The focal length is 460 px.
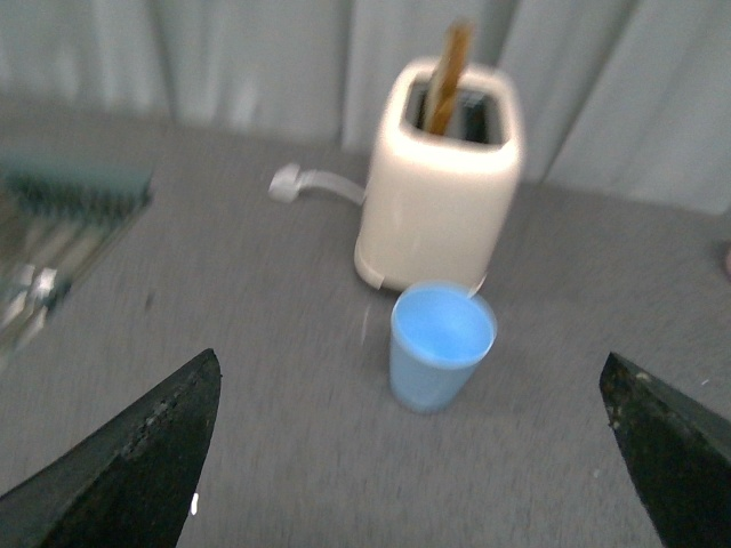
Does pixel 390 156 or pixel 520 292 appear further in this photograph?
pixel 520 292

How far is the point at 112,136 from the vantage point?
0.656m

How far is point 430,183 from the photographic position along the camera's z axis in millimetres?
374

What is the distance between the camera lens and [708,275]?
1.811 ft

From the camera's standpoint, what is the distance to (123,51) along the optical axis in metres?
0.649

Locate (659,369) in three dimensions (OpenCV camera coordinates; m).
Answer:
(0.287, 0.086, 0.440)

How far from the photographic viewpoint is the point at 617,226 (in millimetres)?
610

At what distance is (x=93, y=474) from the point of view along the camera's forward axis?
64 mm

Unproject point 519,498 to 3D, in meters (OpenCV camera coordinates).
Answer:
(0.115, 0.163, 0.339)

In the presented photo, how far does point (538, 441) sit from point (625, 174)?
0.451m

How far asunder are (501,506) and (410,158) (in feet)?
0.903

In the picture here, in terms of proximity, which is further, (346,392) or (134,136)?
(134,136)

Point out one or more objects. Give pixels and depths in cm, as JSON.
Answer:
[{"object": "rack", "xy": [51, 247], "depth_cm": 52.1}]

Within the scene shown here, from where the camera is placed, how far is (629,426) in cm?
9.0

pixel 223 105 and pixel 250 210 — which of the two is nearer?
pixel 250 210

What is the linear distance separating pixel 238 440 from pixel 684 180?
26.42 inches

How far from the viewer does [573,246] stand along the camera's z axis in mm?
569

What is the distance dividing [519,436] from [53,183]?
61.5 centimetres
